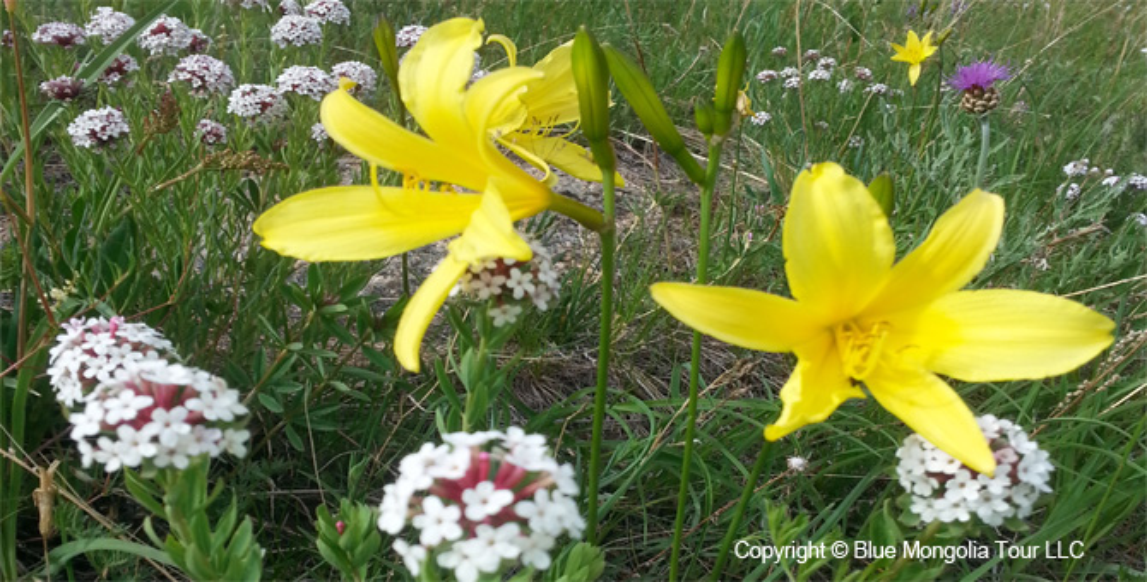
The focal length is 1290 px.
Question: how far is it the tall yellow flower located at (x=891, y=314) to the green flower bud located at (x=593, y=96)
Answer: 9.2 centimetres

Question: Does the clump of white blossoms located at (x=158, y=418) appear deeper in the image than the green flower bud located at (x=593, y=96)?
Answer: no

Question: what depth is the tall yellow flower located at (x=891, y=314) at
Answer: 32.1 centimetres

